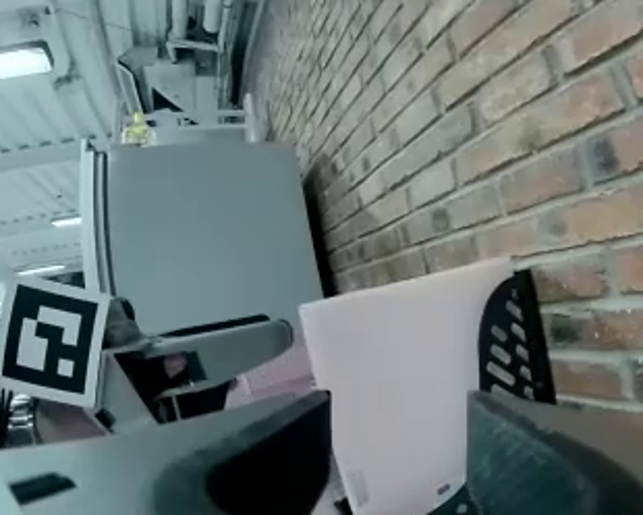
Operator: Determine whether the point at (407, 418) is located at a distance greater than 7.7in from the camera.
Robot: yes
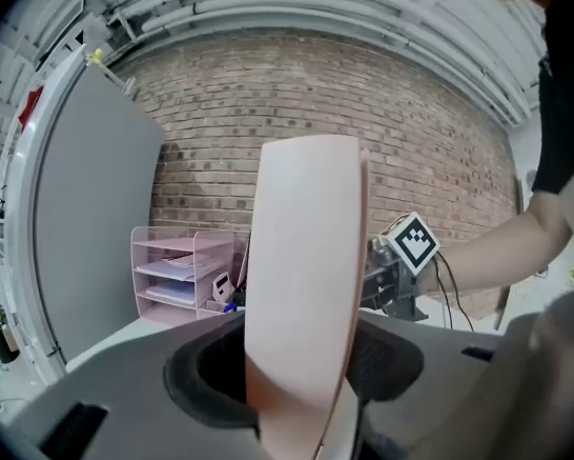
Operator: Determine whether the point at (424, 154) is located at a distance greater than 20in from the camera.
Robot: yes
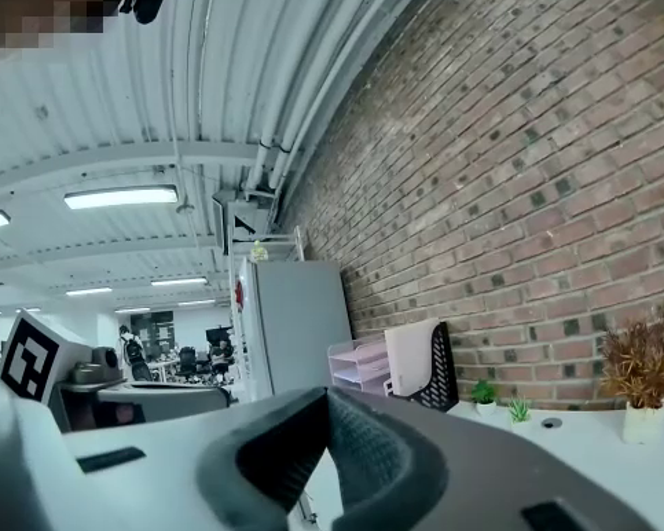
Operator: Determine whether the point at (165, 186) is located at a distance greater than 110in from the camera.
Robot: no
